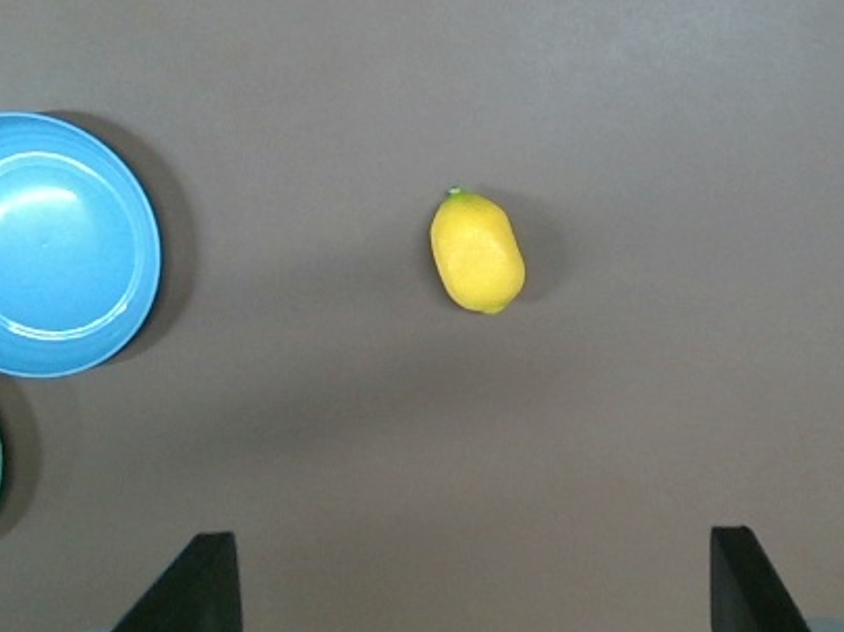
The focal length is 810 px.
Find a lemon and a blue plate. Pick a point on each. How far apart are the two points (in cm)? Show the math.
Lemon: at (475, 253), depth ≈ 54.3 cm
Blue plate: at (23, 224), depth ≈ 59.5 cm
Offset across the image ≈ 34.2 cm
Depth offset = 59.5 − 54.3 = 5.2 cm
Total distance = √(offset across the image² + depth offset²) = √(34.2² + 5.2²) = 34.6 cm
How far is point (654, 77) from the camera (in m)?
0.579
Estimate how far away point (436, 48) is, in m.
0.580
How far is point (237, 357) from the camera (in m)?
0.620
